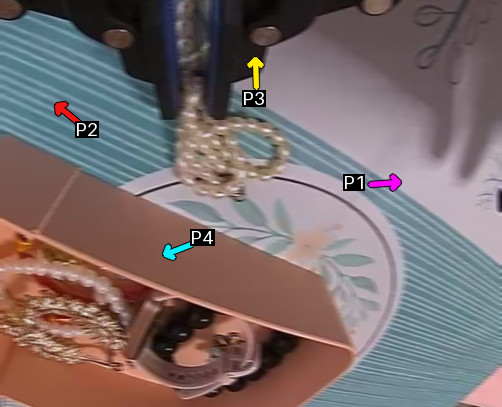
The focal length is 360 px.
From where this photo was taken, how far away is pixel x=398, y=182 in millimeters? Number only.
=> 160
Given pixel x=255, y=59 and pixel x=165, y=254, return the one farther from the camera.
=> pixel x=165, y=254
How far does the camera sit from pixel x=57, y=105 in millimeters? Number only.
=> 121
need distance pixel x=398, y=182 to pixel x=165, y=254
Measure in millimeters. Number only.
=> 109
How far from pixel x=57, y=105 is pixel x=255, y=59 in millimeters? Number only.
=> 82
